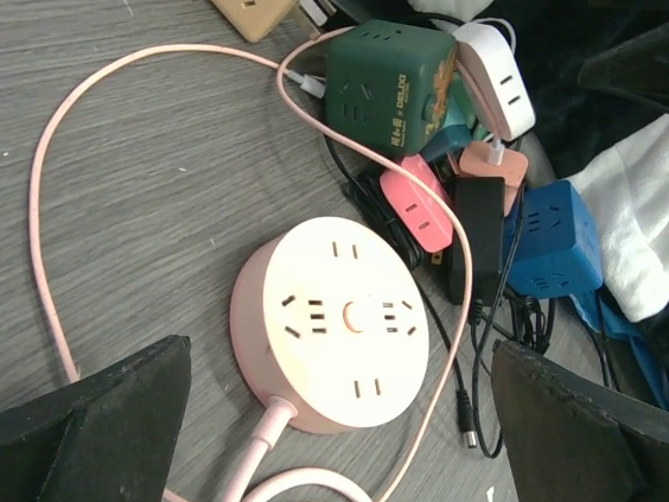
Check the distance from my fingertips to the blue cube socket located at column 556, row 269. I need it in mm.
252
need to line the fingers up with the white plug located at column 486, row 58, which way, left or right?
right
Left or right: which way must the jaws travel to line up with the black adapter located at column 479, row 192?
right
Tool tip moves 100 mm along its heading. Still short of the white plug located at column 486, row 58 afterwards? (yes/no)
Yes.
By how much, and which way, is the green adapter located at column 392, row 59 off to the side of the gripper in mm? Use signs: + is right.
25
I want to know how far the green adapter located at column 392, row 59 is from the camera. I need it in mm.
260
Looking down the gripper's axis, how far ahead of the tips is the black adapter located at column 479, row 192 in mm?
169
